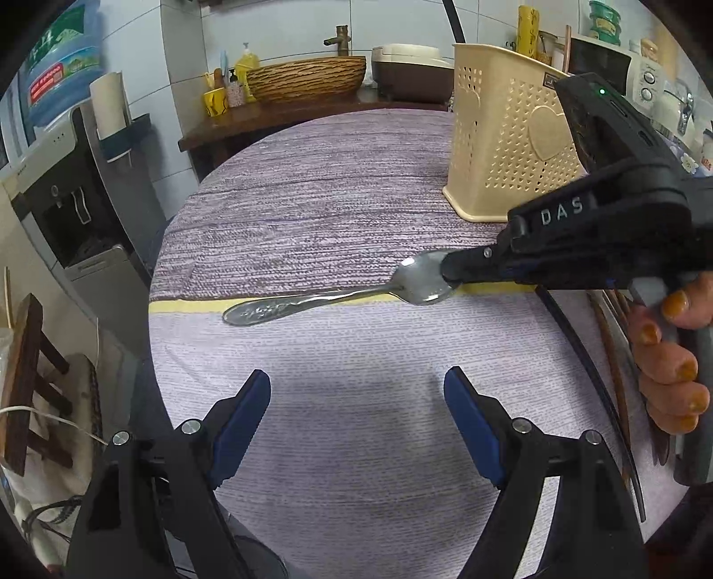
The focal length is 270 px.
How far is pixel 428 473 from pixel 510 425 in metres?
0.053

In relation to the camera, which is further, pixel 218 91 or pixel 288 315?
pixel 218 91

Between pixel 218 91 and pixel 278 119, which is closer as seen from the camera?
pixel 278 119

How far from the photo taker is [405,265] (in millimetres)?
186

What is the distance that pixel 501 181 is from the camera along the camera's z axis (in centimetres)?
19.1

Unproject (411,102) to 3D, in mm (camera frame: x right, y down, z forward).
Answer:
(155, -560, 619)

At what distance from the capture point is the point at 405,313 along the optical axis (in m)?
0.161

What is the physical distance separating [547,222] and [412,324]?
9.3 cm

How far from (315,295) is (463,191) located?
0.515 feet

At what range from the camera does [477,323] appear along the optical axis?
15.5cm

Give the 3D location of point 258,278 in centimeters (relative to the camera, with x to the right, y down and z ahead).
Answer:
(-6.9, -1.5, 18.2)

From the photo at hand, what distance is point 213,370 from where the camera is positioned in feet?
0.454

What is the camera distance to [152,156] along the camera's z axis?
587 millimetres

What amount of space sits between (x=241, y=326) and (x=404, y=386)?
102 mm

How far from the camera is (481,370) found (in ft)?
0.445

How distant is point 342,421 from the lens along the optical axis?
0.122m

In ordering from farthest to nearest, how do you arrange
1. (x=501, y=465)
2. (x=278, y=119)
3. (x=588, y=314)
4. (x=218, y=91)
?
(x=218, y=91) → (x=278, y=119) → (x=588, y=314) → (x=501, y=465)

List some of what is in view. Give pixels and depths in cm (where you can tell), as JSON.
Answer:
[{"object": "purple tablecloth", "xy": [334, 187], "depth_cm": 25.9}, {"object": "water dispenser", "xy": [67, 201]}, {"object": "metal spoon", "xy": [312, 301], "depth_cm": 16.9}, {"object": "cream perforated utensil basket", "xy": [508, 138], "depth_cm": 15.7}]
